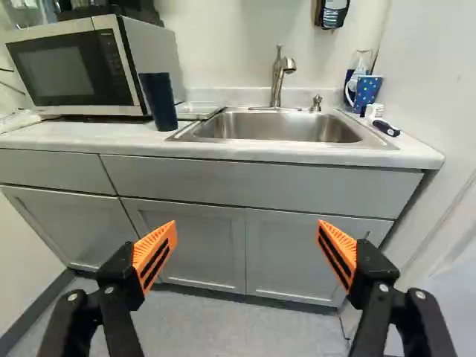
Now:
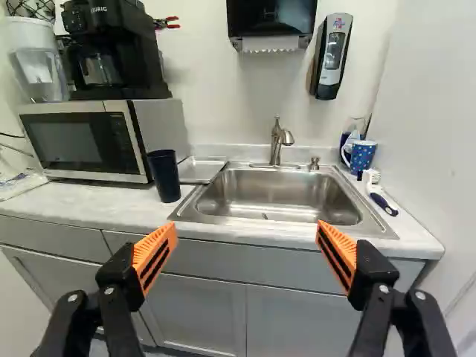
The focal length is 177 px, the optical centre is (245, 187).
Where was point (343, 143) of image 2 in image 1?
[348, 79]
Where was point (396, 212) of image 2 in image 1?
[398, 132]
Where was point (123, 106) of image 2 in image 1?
[112, 22]
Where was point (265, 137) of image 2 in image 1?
[266, 79]
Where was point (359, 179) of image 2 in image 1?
[362, 115]
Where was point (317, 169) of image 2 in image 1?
[319, 110]
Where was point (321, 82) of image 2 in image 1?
[327, 5]
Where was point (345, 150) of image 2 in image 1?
[349, 88]
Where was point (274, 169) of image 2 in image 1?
[275, 110]
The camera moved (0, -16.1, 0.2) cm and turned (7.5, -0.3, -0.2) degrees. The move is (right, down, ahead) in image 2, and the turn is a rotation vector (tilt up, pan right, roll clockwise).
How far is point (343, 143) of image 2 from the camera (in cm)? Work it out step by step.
Same point in image 1: (348, 79)
Lens distortion: small
Corrected for the turn = (348, 79) rotated by (-7.5, 0.3, 0.2) degrees = (343, 109)
Disparity in y = 109 - 143 = -34 px
Pixels from centre = 109 - 187 = -78 px
Depth = (focal length * move down - pixels from centre * move ahead) / disparity = (177 * (-16.1) - (-78) * 0.2) / (-34) = (-2849.7 - (-15.6)) / (-34) = -2834.1 / (-34) = 83.4 cm
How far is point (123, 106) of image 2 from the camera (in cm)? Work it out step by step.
Same point in image 1: (112, 22)
Lens distortion: too large to triangulate
Depth by eye ~ 54.6 cm
